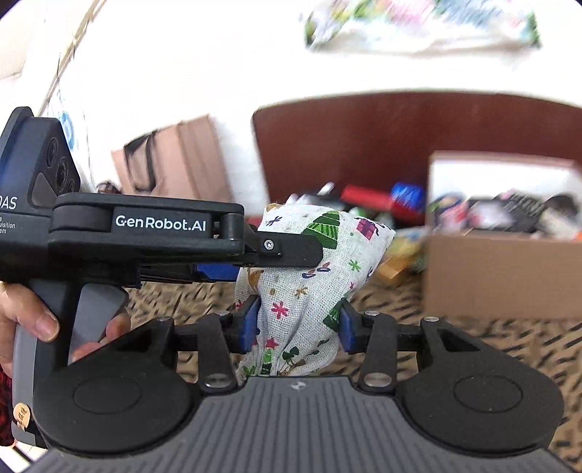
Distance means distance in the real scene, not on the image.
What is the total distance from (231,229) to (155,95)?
78.9 centimetres

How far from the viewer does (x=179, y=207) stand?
76 millimetres

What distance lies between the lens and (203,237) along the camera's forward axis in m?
0.08

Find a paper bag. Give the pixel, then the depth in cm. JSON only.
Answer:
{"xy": [174, 163], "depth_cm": 55.2}

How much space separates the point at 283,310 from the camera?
120mm

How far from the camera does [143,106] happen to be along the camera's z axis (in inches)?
26.28

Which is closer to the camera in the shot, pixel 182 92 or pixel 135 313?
pixel 135 313

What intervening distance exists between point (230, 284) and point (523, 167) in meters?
0.55

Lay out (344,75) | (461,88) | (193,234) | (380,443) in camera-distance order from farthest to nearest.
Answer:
1. (344,75)
2. (461,88)
3. (193,234)
4. (380,443)

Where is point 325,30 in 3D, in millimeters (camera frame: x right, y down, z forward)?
(46, -366, 377)

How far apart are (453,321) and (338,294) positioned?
0.747ft

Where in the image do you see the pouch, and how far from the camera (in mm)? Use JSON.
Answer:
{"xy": [314, 272], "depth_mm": 126}

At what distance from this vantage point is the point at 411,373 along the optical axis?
0.22m

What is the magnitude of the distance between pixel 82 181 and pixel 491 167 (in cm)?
149.9

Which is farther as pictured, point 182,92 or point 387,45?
point 182,92

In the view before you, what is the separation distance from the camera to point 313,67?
1.521 ft

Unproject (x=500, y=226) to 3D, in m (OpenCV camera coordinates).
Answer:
(0.261, -0.014, 0.282)

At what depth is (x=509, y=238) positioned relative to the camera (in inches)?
7.67

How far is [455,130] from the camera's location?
1.295 feet
